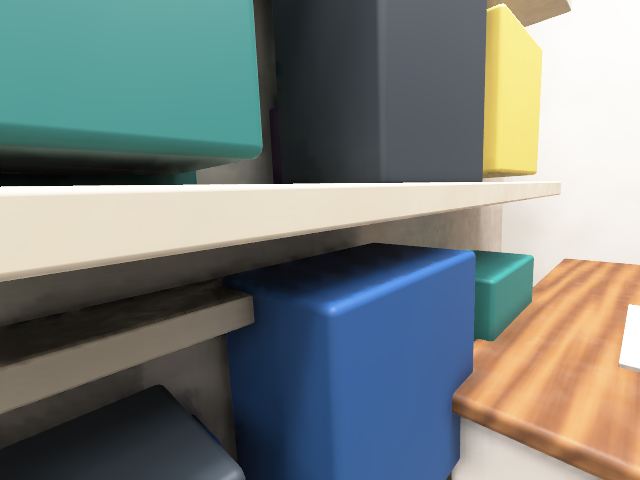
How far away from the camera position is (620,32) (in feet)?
4.504

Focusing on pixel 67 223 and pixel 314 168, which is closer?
pixel 67 223

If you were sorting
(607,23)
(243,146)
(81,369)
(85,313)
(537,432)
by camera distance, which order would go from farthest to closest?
(607,23) > (537,432) > (85,313) > (81,369) > (243,146)

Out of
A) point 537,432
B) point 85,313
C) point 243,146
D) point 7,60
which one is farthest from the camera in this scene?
point 537,432

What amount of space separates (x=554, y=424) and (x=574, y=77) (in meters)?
1.745

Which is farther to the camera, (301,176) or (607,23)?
(607,23)

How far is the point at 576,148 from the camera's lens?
1524mm

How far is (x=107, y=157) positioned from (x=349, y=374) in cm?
22.7

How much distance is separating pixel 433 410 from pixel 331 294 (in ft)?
0.740

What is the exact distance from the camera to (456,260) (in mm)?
410

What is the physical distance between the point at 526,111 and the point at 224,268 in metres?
0.622

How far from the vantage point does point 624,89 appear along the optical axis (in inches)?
54.57

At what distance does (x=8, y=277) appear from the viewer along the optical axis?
12.0cm

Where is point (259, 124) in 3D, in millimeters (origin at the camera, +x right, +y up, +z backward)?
(-36, 68, -191)

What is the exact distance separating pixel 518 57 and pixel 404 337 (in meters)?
0.541

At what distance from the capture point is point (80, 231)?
133mm

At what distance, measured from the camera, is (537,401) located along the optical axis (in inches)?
15.87

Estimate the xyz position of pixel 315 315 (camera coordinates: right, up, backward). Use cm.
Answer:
(-0.4, -6.1, -26.1)

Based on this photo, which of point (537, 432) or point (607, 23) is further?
point (607, 23)

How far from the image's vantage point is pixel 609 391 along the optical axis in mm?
416

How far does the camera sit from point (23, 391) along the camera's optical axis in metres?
0.207

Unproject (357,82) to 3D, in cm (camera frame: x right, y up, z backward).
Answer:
(3.6, 15.2, -31.1)

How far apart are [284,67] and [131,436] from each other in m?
0.392
